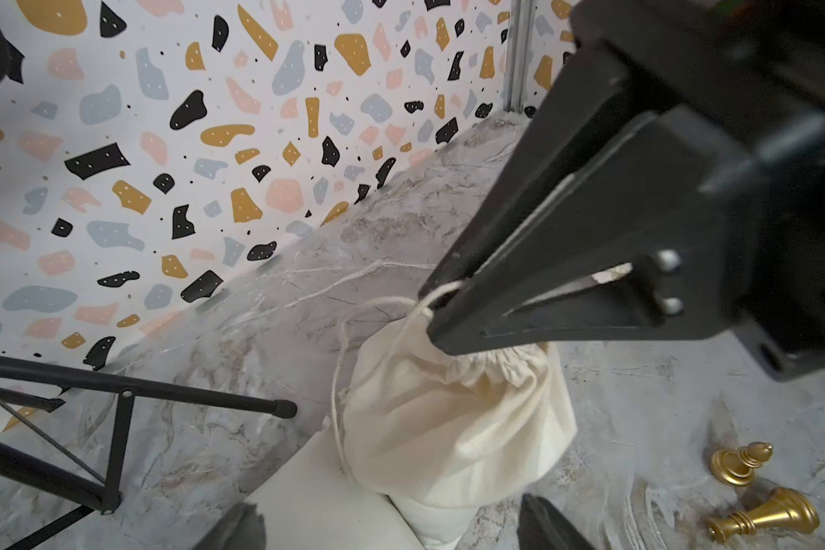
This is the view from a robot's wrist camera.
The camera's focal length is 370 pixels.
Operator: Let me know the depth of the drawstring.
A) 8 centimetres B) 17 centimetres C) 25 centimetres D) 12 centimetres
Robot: D
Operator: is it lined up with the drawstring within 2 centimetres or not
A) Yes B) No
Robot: B
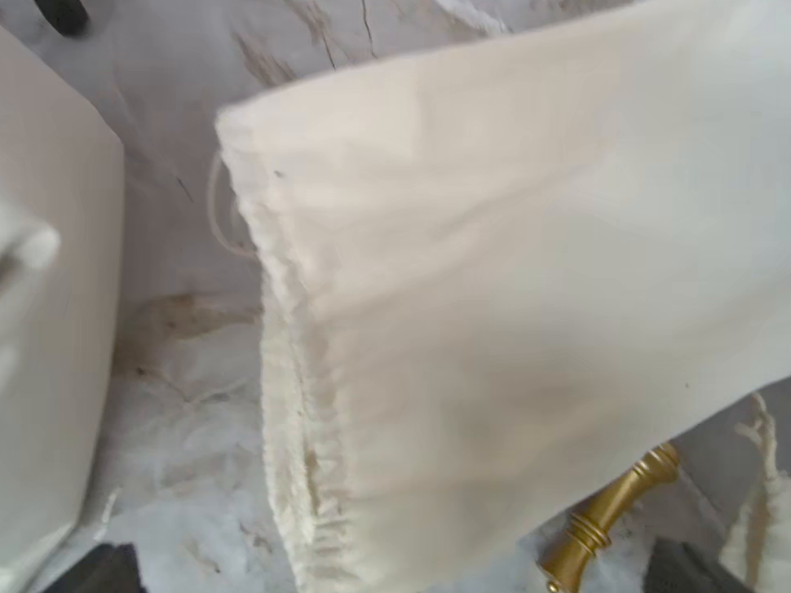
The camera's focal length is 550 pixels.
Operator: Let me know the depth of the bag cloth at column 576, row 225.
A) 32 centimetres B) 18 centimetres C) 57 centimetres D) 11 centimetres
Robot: B
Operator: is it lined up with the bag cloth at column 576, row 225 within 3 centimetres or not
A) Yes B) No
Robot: B
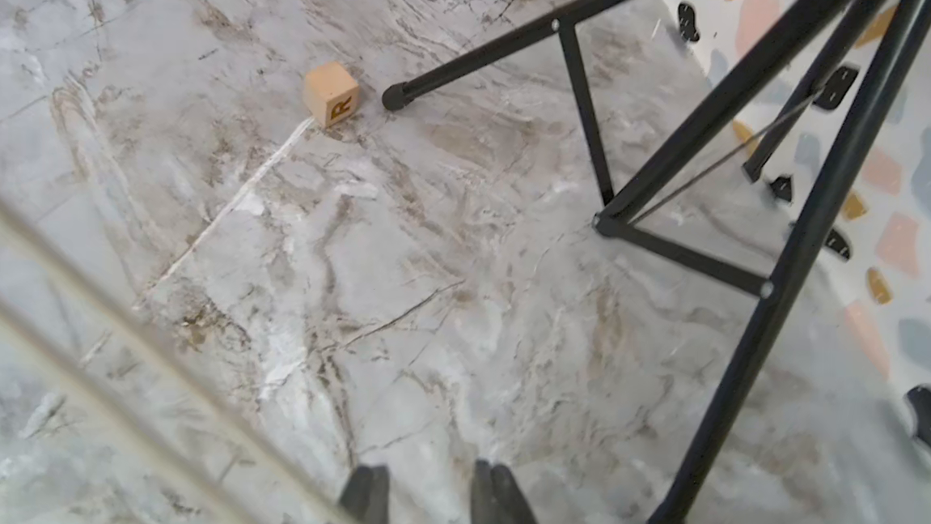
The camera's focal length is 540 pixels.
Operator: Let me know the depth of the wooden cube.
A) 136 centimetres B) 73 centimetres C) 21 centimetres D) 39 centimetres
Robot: D
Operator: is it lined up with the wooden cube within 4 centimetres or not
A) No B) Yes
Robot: A
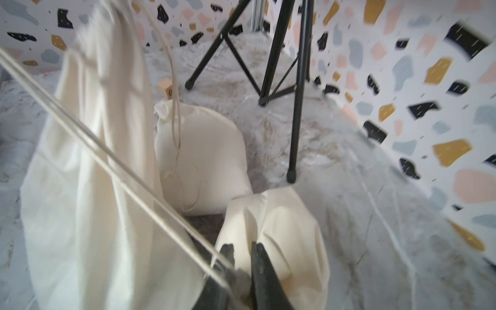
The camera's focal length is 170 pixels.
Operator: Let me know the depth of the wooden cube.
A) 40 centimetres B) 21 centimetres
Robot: A
